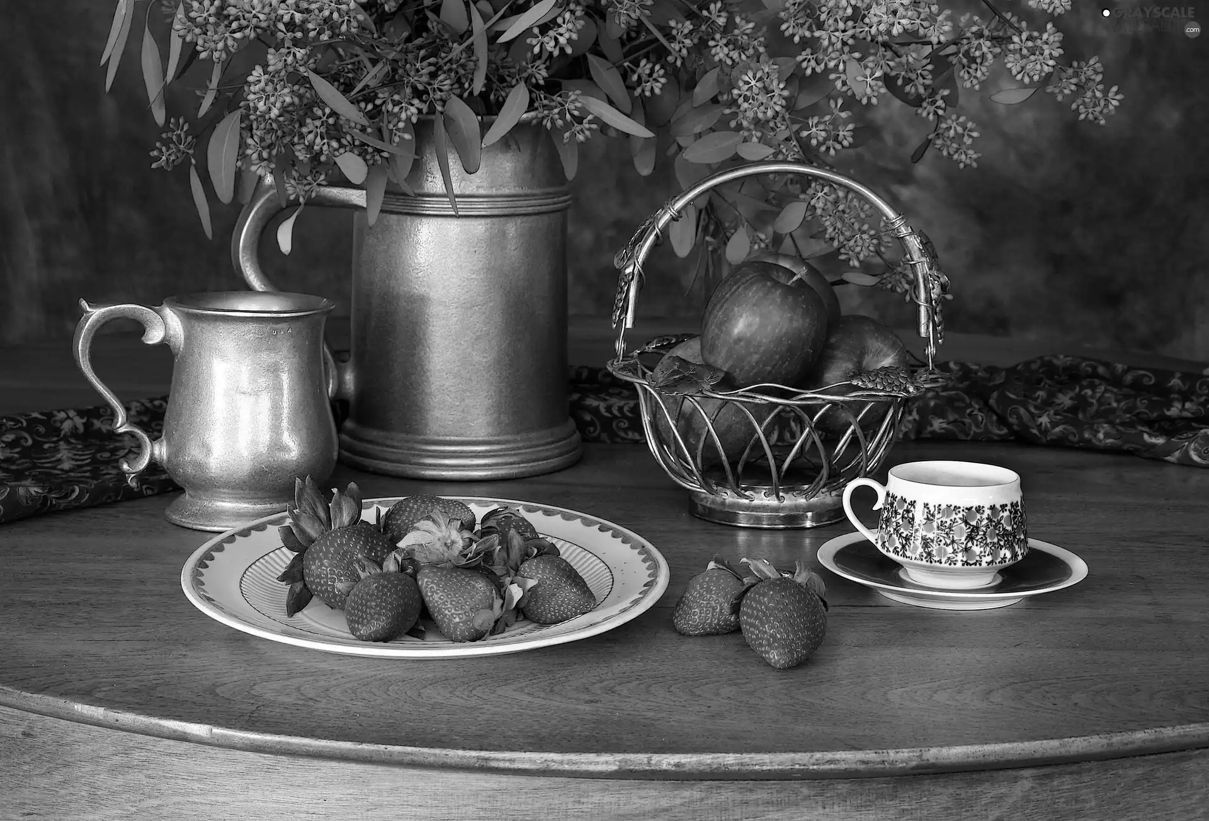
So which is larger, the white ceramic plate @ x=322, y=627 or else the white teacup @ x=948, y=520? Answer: white ceramic plate
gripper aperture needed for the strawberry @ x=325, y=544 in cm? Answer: 4.8
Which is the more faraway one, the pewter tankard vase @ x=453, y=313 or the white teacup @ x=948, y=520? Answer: pewter tankard vase
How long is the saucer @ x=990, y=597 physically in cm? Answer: 12.2
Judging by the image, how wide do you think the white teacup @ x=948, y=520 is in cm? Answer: 5.6
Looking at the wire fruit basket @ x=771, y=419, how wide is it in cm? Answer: 16.4
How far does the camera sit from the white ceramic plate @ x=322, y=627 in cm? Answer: 89.9
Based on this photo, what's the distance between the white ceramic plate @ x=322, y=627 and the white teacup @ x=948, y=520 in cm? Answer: 27.9
